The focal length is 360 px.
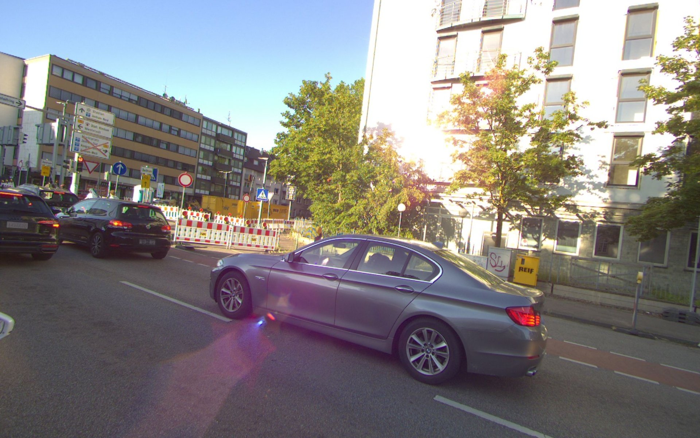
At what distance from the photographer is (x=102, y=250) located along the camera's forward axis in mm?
8762

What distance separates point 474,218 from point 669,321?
9653 millimetres

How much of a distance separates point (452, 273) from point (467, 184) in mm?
13802

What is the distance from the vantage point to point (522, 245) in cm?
1809

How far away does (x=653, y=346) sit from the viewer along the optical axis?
7.66 m

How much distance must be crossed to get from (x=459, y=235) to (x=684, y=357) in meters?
12.7

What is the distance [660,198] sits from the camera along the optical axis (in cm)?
1402

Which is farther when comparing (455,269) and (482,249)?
(482,249)

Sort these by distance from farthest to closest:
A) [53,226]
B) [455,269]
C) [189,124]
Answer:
[189,124] → [53,226] → [455,269]

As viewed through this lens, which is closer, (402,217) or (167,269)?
(167,269)

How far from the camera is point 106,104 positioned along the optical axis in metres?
53.8

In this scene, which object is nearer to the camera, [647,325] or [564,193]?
[647,325]

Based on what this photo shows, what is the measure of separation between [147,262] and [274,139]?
56.1ft

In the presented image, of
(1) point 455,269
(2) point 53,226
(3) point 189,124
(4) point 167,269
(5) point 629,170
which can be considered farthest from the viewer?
(3) point 189,124

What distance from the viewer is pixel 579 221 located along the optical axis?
55.7 feet

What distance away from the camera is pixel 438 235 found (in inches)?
789

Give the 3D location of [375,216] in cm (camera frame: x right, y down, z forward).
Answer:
(117, -55, 1757)

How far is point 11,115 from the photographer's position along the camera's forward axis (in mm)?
50344

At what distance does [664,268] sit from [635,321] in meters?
9.13

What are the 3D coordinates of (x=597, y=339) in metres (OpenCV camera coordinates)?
(5.02, 2.19, 7.37)

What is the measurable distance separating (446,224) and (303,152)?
8641mm

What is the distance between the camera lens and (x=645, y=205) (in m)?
15.8

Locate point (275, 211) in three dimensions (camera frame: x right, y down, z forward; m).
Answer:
(-11.08, -2.41, 52.33)
